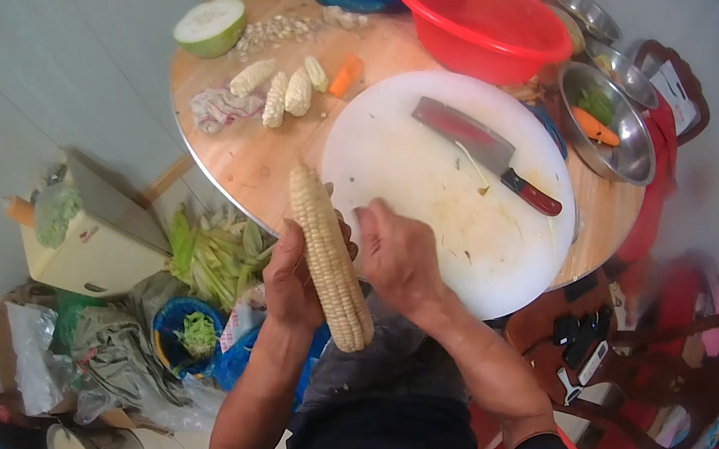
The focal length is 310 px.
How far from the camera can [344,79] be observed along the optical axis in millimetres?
499

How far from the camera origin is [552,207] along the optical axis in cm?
40.8

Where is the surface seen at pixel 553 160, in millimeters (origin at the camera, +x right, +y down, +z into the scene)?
(345, -103, 450)

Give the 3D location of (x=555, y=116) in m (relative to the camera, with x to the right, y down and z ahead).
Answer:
(0.422, -0.214, 0.517)

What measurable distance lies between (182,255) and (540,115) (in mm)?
1108

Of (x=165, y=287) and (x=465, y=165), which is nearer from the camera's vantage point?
(x=465, y=165)

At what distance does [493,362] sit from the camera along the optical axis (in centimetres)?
29.4

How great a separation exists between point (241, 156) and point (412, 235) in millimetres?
319

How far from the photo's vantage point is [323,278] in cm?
30.1

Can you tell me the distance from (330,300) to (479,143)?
328 millimetres

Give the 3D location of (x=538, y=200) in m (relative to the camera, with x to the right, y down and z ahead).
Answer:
(0.275, -0.032, 0.407)

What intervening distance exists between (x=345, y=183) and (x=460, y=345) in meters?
0.261

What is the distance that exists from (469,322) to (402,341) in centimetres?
18.8

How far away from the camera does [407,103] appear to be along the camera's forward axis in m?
0.475

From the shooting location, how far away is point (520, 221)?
1.341ft

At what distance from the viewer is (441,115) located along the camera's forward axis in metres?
0.464

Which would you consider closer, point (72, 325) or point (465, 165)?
point (465, 165)

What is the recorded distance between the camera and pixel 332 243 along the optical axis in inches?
11.72

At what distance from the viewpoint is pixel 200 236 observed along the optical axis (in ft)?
3.117

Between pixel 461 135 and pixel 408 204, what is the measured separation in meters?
0.149
